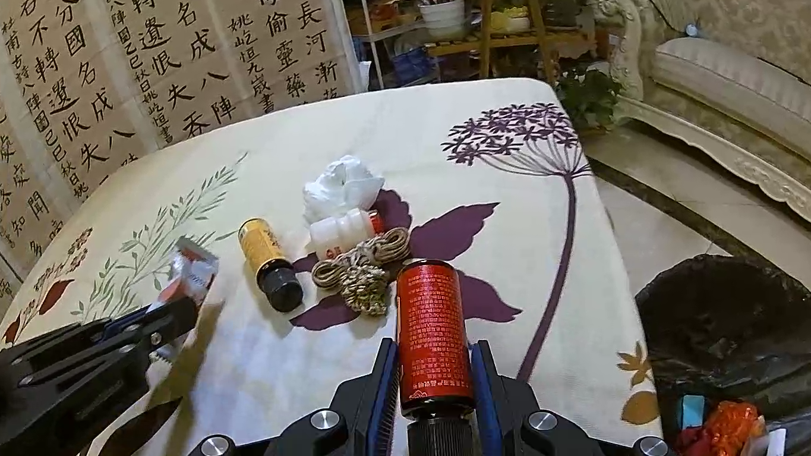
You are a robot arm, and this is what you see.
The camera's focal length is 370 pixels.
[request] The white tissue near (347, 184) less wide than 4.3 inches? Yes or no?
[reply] yes
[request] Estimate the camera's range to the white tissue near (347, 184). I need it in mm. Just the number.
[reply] 207
